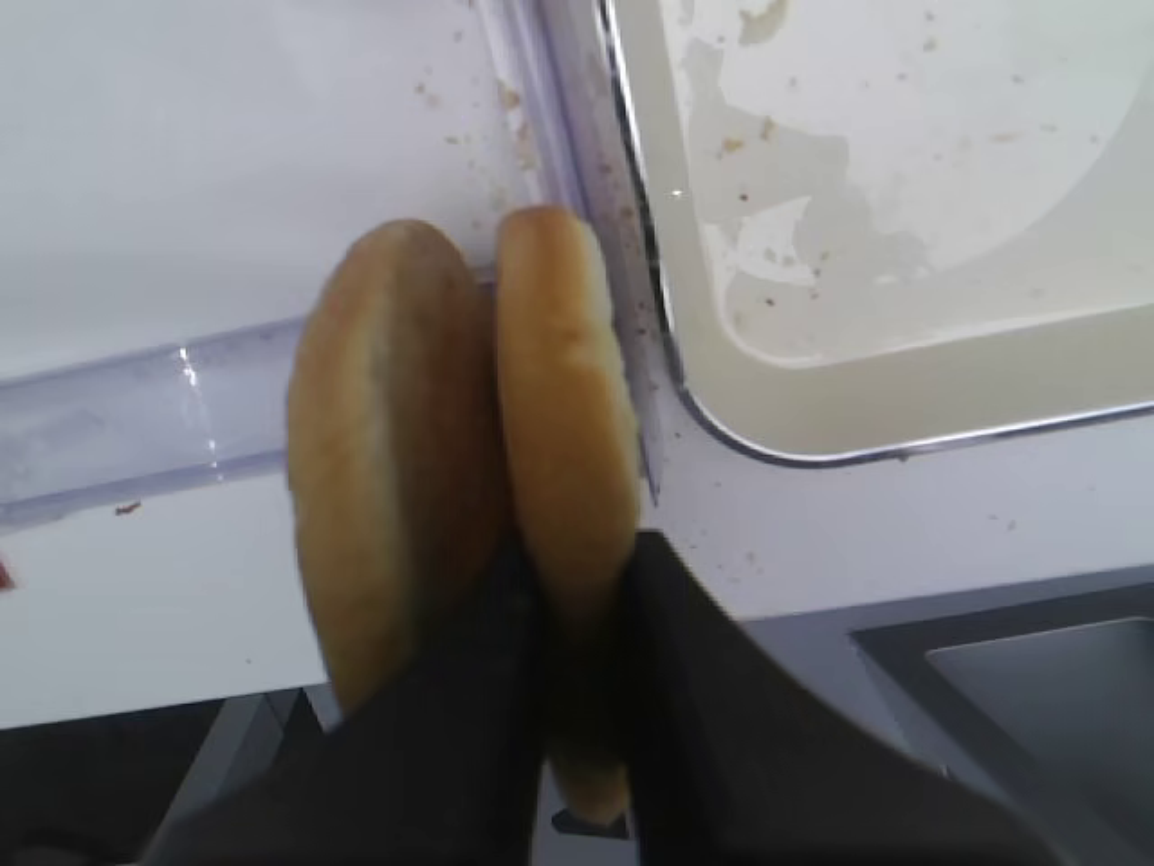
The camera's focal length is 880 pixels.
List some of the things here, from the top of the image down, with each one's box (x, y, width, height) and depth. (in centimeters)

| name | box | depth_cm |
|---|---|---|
| beige tray | [600, 0, 554, 464] | 17.7 |
| clear plastic container | [0, 0, 584, 529] | 17.9 |

